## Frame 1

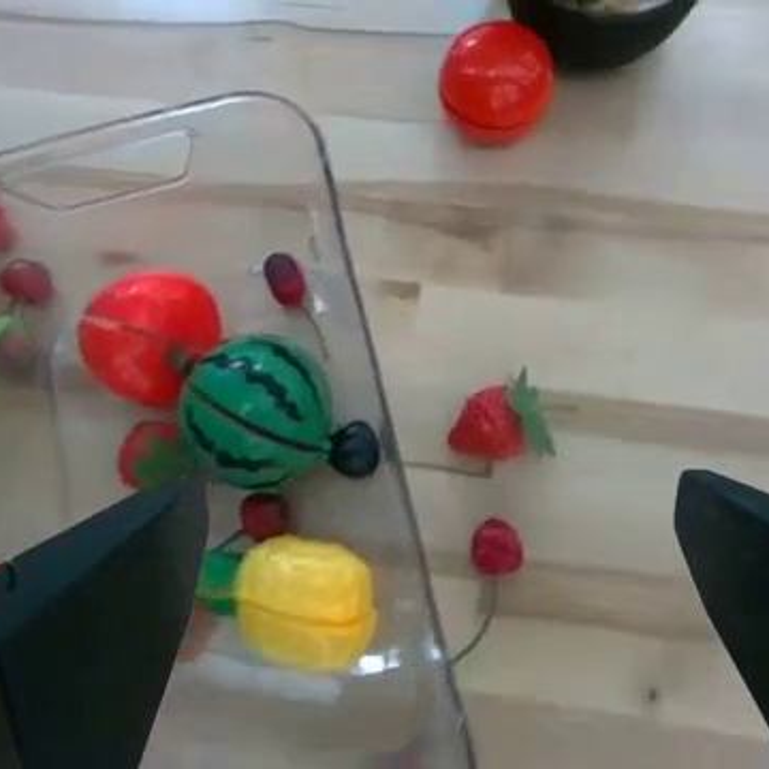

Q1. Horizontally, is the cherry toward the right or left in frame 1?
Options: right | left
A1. left

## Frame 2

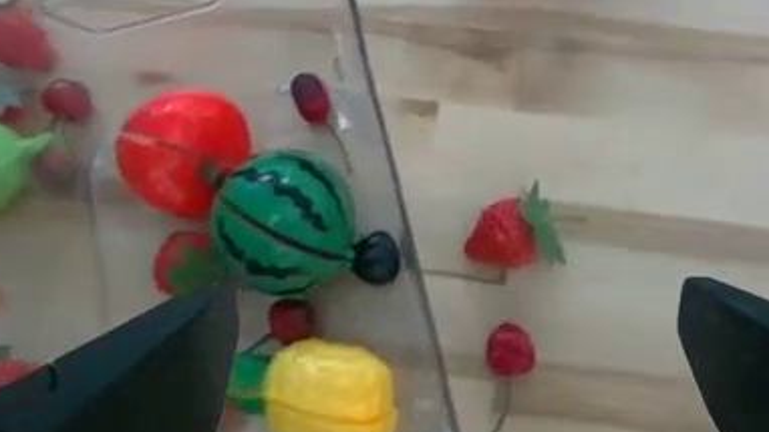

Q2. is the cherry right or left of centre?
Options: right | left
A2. left

